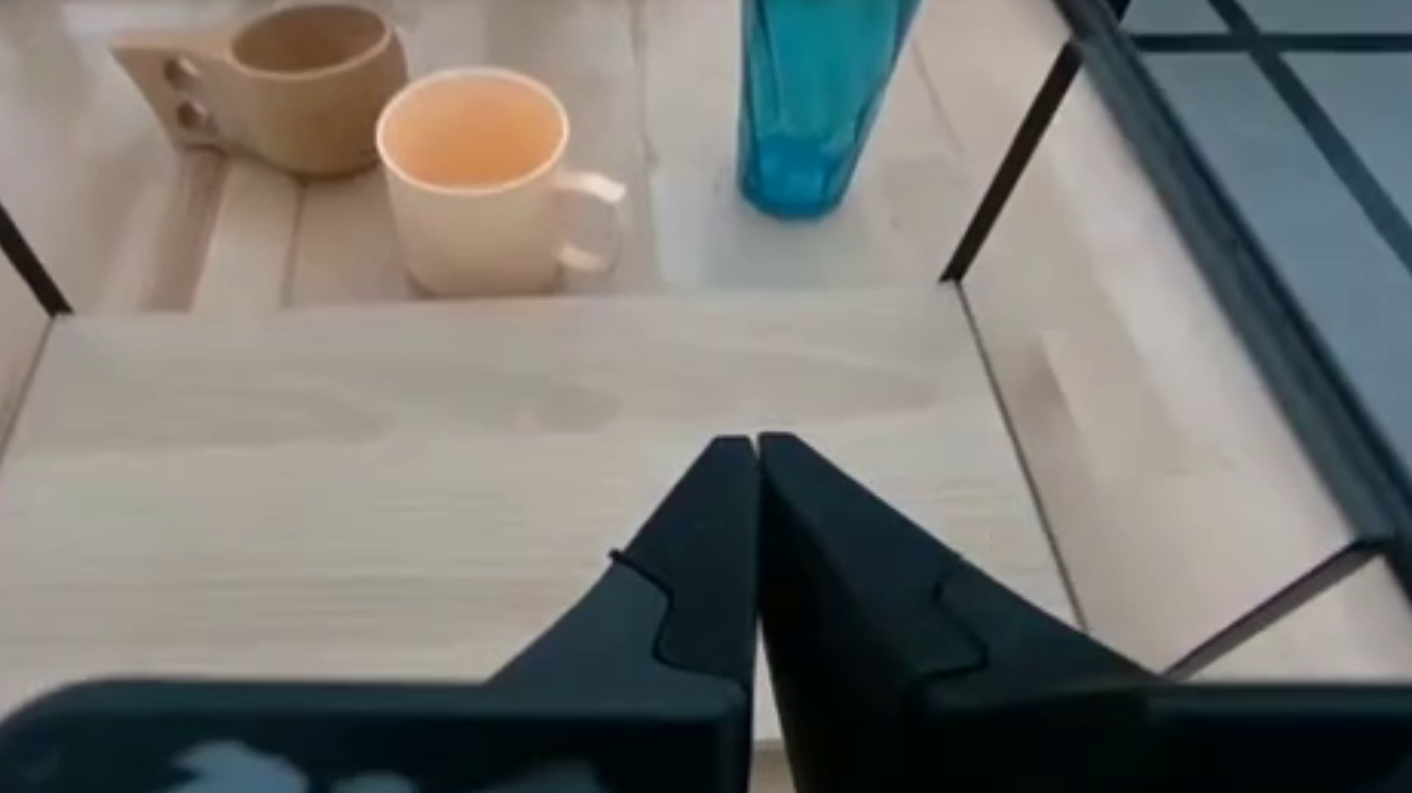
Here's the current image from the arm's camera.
**Question:** I'm curious, is the tan mug at pixel column 271, row 87 narrower than 20 cm? (yes/no)
**Answer:** Yes.

**Question:** The pale handle at pixel column 598, row 188 stays put; if you carried the tan mug at pixel column 271, row 87 there, would you move it right or left across the image?
**Answer:** Right.

